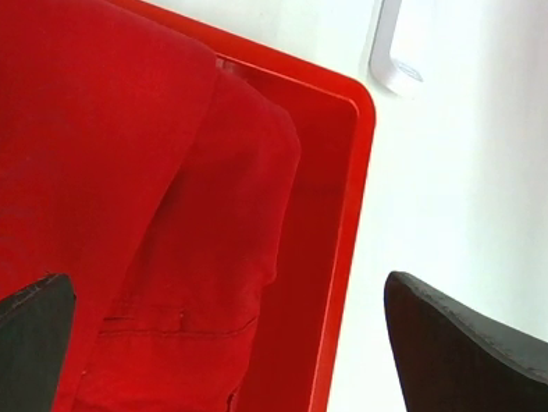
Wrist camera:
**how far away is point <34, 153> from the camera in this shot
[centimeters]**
18.7 centimeters.

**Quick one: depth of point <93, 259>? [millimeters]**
216 millimeters or so.

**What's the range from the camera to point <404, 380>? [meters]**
The camera is 0.135 meters from point <404, 380>.

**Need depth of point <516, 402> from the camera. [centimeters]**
The camera is 8.3 centimeters from point <516, 402>.

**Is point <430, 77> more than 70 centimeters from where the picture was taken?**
No.

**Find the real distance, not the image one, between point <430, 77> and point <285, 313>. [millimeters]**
Best guess: 227 millimeters.

